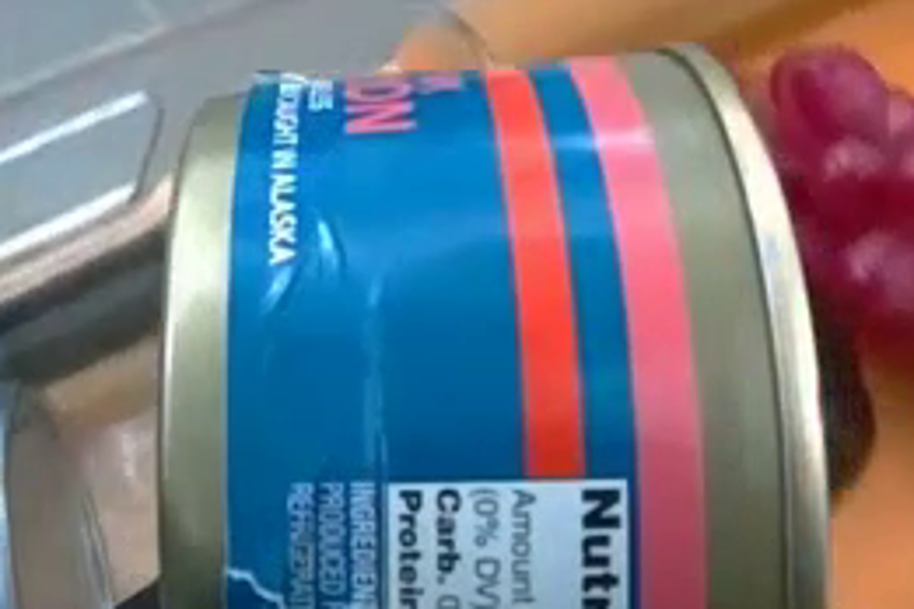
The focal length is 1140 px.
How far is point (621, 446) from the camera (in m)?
0.074
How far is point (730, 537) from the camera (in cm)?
7.4
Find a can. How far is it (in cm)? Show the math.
Location: (499, 495)
Edge pixels: (162, 493), (824, 493)
Size in the image = 824 - 162 = 662 px
Physical size ~ 4.4 cm
Depth = focal length * physical size / size in the image = 1140 * 4.4 / 662 = 7.6 cm
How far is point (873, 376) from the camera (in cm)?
26.3
